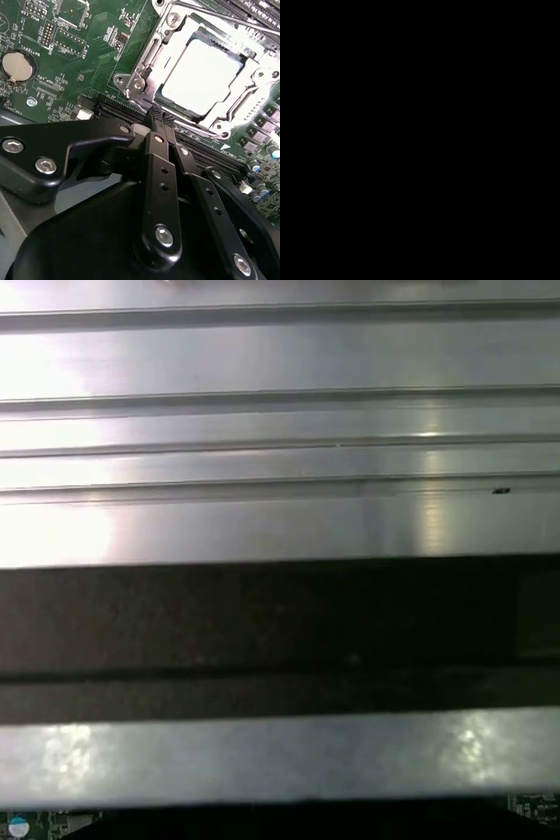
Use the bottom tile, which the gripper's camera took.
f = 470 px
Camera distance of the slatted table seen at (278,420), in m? roughly 0.216 metres
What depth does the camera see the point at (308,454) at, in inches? roughly 8.6 inches
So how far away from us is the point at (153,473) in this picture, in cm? roughly 21.8 centimetres
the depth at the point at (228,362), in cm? roughly 21.3 centimetres
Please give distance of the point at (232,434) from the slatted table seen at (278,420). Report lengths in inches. roughly 0.9 inches
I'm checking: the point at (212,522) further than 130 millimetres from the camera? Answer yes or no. yes
